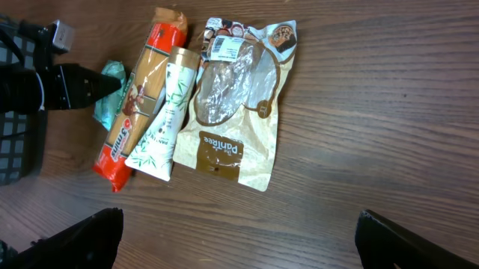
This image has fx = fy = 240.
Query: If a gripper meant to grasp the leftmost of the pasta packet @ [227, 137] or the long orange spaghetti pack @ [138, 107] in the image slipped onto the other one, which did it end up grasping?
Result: the pasta packet
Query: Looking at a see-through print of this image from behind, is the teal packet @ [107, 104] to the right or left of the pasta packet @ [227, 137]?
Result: right
